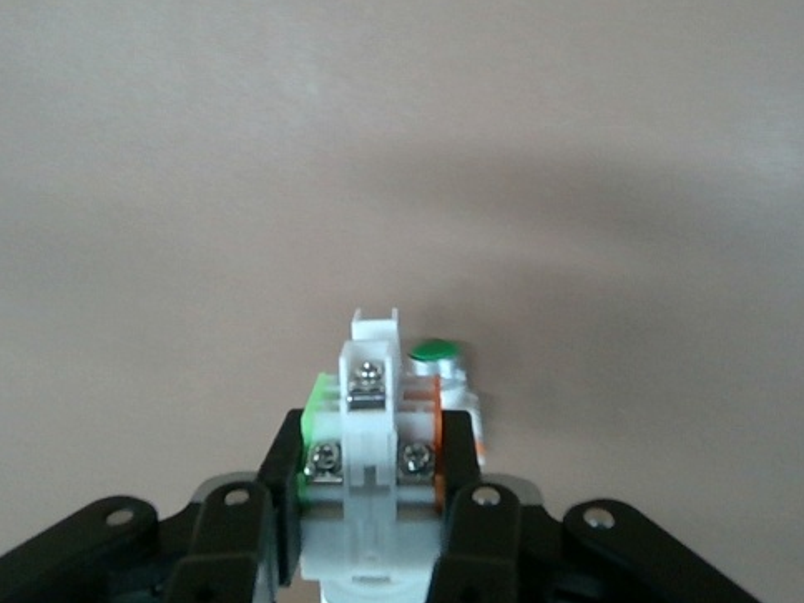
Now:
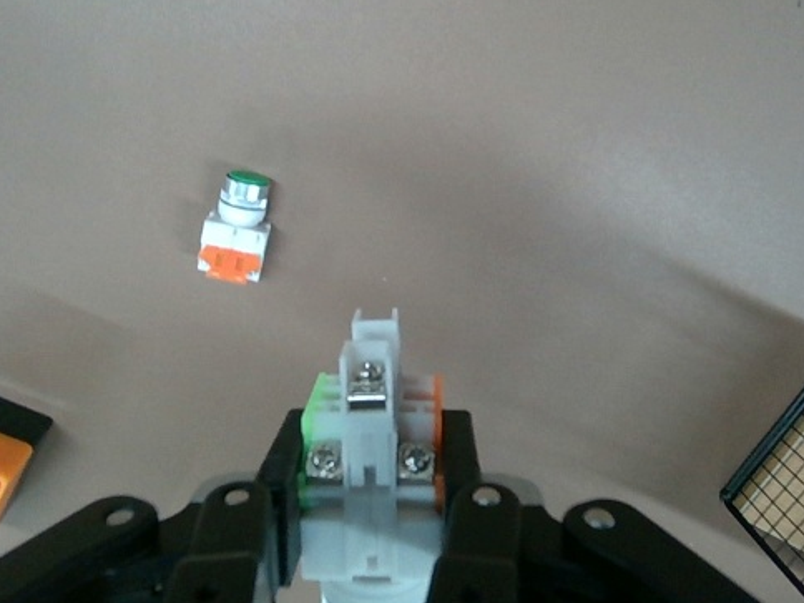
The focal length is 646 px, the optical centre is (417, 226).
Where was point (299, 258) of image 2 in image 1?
[518, 417]
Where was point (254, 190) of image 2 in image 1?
[446, 364]
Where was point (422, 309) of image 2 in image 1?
[682, 432]
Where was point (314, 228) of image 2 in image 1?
[524, 378]
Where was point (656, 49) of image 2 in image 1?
out of view
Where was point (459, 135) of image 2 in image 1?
[655, 217]
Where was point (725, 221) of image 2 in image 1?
out of view
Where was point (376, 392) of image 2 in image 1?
moved
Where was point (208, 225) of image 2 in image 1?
hidden
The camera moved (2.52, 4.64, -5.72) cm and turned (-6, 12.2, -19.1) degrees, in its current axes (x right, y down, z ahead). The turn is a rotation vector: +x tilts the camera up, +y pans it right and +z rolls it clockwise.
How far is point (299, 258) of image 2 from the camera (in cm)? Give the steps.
In image 1: (518, 417)
Lens distortion: small
With the camera's turn undone = (518, 417) rotated by (6, -12.2, 19.1) degrees = (326, 346)
Shift in y = 346 - 258 = 88 px
Pixels from centre = 346 - 226 = 120 px
Depth = (focal length · move down - pixels from centre · move ahead) / shift = (646 · 4.64 - 120 · (-5.72)) / 88 = (2997.44 - (-686.4)) / 88 = 3683.84 / 88 = 41.9 cm
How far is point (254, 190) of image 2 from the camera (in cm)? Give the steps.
In image 1: (446, 364)
Lens distortion: small
With the camera's turn undone = (446, 364) rotated by (6, -12.2, 19.1) degrees = (274, 277)
Shift in y = 277 - 190 = 87 px
Pixels from centre = 277 - 226 = 51 px
Depth = (focal length · move down - pixels from centre · move ahead) / shift = (646 · 4.64 - 51 · (-5.72)) / 87 = (2997.44 - (-291.72)) / 87 = 3289.16 / 87 = 37.8 cm
